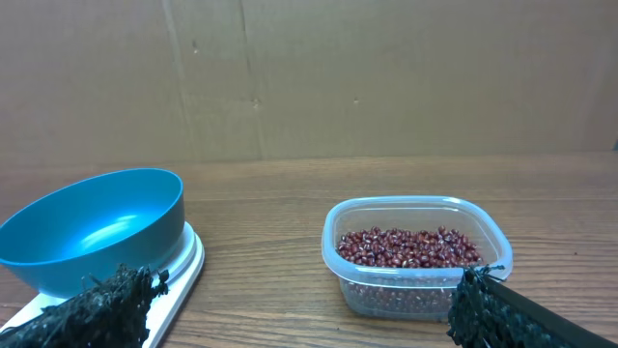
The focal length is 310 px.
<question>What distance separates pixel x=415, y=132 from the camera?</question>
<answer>592 mm</answer>
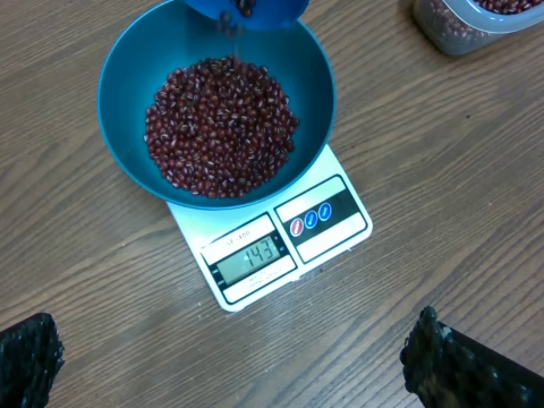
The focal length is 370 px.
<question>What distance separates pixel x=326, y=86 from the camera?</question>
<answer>276 mm</answer>
